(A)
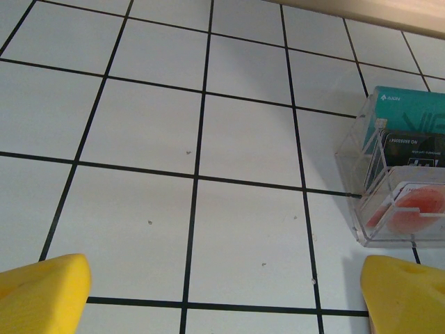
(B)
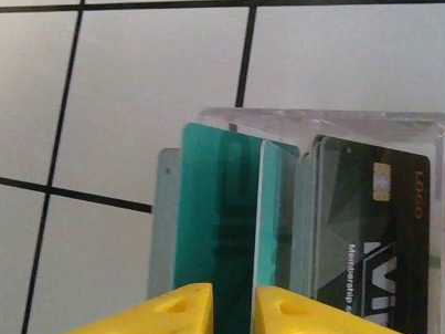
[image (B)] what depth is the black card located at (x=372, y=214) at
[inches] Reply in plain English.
Depth: 5 inches.

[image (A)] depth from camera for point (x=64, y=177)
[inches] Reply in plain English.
It's roughly 9 inches from the lens.

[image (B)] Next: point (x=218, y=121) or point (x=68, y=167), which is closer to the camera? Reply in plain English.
Point (x=218, y=121) is in front.

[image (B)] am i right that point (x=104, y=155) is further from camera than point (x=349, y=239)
yes

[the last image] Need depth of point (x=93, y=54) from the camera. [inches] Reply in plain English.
Maybe 9 inches.

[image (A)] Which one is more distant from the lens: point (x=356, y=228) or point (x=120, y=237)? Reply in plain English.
The more distant is point (x=356, y=228).

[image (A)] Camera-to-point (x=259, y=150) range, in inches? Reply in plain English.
The camera is 10 inches from point (x=259, y=150).

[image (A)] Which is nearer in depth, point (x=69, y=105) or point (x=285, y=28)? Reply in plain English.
Point (x=69, y=105), by the look of it.

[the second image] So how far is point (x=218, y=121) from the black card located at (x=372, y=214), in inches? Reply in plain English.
It's about 3 inches.

